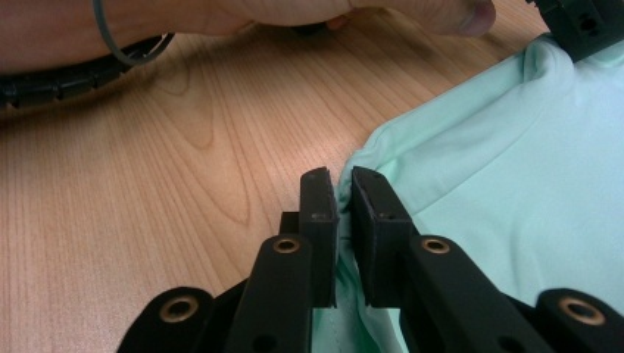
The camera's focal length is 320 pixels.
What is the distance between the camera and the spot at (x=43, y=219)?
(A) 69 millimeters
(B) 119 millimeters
B
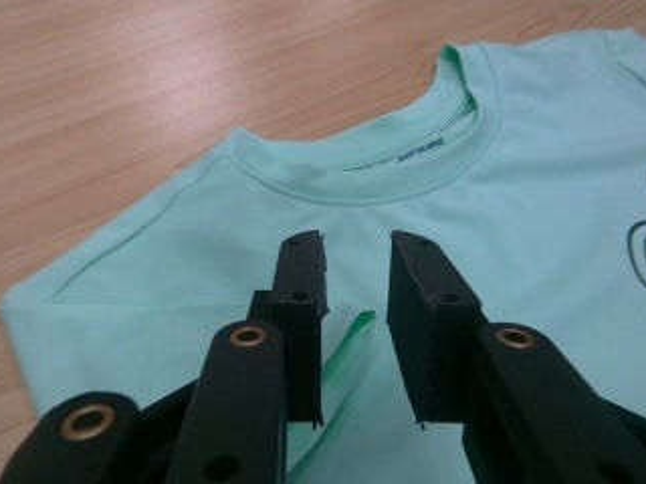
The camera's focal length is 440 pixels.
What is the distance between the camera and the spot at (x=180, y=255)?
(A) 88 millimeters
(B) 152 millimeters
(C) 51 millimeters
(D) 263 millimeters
B
